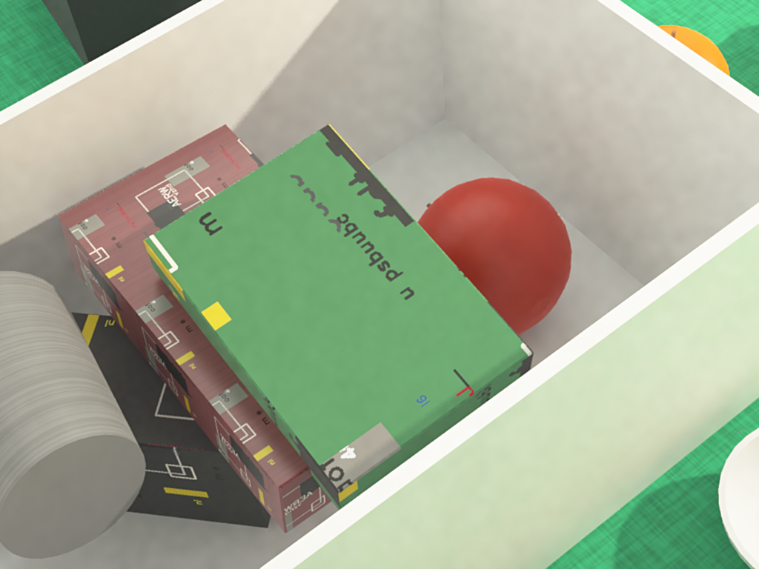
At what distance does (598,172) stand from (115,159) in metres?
0.245

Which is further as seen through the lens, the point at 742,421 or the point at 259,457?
the point at 742,421

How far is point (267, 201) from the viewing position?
54.5 centimetres

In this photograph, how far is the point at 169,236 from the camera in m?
0.538

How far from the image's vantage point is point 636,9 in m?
0.819

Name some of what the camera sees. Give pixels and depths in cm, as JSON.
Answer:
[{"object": "box", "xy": [337, 313], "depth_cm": 52.0}]

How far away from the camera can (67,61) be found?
83.2cm

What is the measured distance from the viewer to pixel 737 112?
0.539 m

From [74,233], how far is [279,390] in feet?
0.454

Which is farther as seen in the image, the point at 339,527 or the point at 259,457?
the point at 259,457

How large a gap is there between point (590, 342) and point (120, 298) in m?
0.216

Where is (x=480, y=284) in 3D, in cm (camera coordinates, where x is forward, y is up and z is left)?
(61.1, 0.0, -4.8)

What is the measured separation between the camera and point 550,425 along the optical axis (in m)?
0.489

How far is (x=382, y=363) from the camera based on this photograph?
50.9 centimetres

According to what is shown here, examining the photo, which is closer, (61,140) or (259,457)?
(259,457)

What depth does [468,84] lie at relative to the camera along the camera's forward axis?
2.369 feet

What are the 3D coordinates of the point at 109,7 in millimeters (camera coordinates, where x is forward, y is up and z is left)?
(779, 170, 165)
